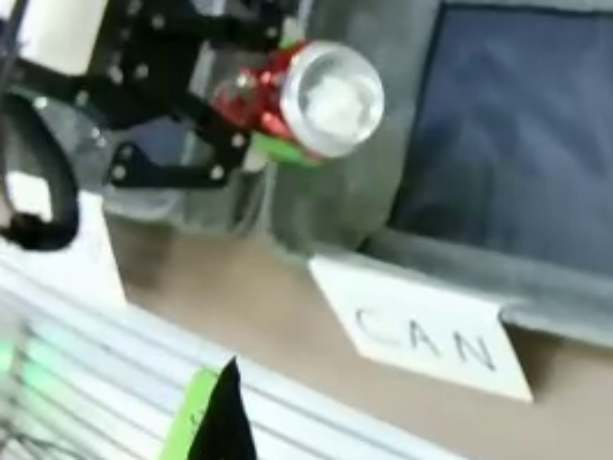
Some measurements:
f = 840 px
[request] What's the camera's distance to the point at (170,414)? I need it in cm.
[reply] 83.6
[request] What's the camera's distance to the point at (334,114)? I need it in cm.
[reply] 39.0
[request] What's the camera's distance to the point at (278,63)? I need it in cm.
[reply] 39.6
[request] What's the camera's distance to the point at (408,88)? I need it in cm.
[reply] 56.6
